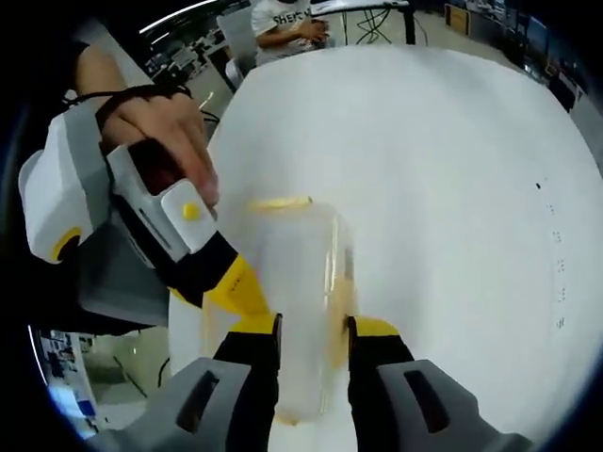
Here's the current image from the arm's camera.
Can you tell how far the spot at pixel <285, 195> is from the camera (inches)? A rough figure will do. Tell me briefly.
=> 10 inches or so.
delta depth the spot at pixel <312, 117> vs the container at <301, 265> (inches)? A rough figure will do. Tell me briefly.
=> 3 inches behind.
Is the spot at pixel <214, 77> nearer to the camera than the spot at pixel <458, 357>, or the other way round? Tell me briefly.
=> The spot at pixel <458, 357>, I think.
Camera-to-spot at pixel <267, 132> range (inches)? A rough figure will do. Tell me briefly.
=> Depth: 12 inches.
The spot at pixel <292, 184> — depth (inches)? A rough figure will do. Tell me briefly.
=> The camera is 10 inches from the spot at pixel <292, 184>.
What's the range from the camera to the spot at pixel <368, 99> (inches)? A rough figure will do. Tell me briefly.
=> It's 11 inches away.
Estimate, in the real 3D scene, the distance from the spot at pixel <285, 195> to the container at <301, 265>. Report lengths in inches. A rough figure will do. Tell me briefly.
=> Just about 4 inches.
